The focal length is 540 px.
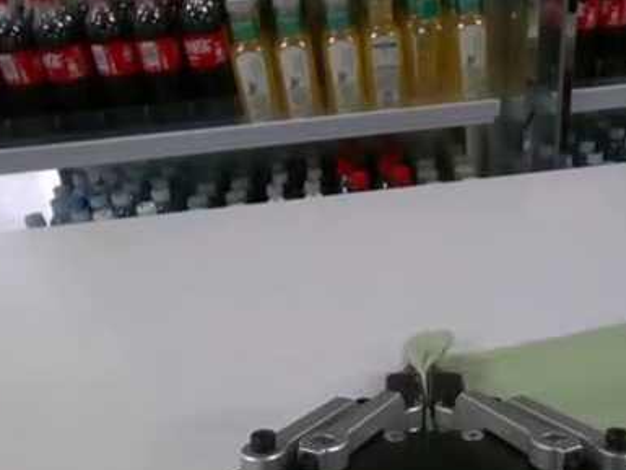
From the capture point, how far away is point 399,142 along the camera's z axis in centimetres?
111.3

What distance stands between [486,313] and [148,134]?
77.9cm

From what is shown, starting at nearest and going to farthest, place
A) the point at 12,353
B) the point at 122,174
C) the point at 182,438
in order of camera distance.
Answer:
the point at 182,438
the point at 12,353
the point at 122,174

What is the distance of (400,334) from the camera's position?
0.829 ft

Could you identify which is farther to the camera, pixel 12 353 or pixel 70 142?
pixel 70 142

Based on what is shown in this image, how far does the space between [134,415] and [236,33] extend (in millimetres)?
756

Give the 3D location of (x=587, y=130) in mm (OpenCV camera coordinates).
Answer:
(598, -228, 1103)

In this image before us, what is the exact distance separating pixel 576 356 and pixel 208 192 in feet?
3.043

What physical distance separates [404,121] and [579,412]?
75.0 cm

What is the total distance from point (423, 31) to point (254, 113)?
30.8cm

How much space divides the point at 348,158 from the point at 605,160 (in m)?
0.521

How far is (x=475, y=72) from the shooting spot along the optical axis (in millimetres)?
877

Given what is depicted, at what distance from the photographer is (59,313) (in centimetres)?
31.3

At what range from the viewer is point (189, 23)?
0.870 meters

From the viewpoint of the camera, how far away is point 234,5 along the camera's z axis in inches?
34.04

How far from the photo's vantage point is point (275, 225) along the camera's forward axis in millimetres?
372

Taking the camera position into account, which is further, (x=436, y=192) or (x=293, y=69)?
(x=293, y=69)

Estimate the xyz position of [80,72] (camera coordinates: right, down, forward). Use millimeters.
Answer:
(-356, -252, 901)

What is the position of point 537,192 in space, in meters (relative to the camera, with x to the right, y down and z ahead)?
(0.159, -0.030, 0.364)

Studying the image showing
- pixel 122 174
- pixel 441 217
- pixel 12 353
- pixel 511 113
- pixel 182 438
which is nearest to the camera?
pixel 182 438

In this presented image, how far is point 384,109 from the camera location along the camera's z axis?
90.2cm

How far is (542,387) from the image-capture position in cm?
21.1

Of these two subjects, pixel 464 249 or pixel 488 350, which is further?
pixel 464 249
